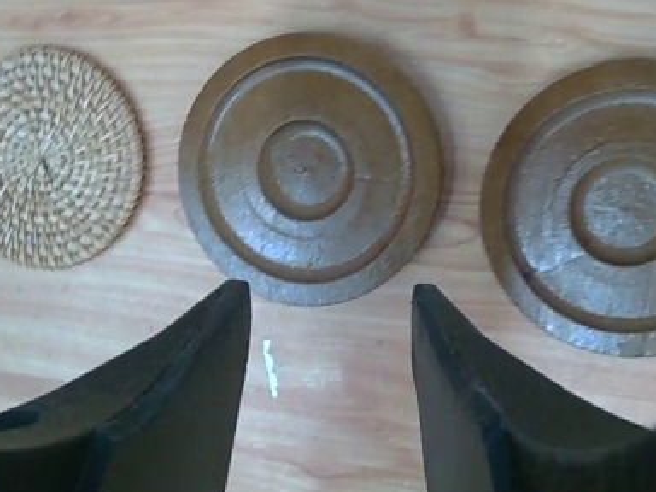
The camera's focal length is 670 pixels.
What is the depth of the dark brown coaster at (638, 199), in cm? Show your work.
True size ≈ 10.9 cm
Edge pixels: (638, 60), (638, 356)
Size in pixels = 356 − 60 = 296 px
Distance from the camera = focal length × true size / size in pixels = 670 × 10.9 / 296 = 24.7 cm
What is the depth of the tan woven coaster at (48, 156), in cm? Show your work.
True size ≈ 9.7 cm
Edge pixels: (0, 63), (96, 254)
Size in pixels = √((96 − 0)² + (254 − 63)²) = 214 px
Distance from the camera = focal length × true size / size in pixels = 670 × 9.7 / 214 = 30.4 cm
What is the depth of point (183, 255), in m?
0.294
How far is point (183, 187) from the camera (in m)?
0.277
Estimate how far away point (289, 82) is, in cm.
26.5
